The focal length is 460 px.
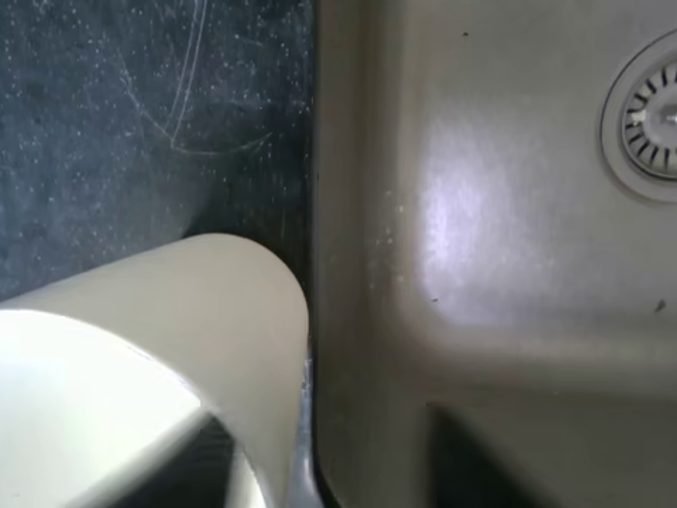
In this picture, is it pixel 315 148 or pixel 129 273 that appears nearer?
pixel 129 273

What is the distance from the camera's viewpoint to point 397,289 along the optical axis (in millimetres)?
333

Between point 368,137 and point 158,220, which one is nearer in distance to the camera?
point 158,220

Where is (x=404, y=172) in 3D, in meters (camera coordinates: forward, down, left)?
(0.307, -0.054, -0.043)

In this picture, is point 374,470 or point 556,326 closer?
point 374,470

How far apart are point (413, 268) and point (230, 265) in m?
0.222

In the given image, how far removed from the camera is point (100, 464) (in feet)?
0.376

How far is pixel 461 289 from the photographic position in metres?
0.334

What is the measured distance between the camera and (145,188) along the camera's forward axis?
152mm

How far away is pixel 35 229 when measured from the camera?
0.162m

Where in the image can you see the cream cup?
[96, 381]

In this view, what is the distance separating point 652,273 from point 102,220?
34.1 centimetres

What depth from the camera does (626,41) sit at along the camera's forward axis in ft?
0.906

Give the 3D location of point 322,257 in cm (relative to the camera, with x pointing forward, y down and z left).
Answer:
(15.9, 0.1, 0.6)

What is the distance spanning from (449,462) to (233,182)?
105 millimetres

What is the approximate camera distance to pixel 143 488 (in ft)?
0.205

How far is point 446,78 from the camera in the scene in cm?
28.9
